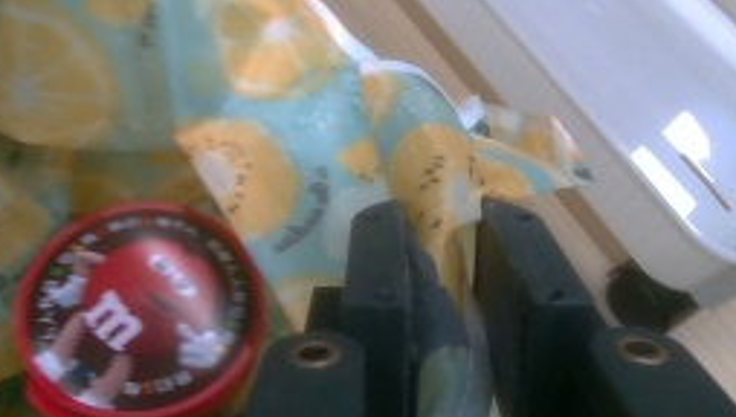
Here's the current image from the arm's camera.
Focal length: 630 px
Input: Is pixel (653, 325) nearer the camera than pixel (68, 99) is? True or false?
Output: False
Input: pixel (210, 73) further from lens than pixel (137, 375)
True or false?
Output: True
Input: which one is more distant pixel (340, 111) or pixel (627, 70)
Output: Pixel (627, 70)
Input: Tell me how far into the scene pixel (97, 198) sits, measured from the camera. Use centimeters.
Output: 20.6cm
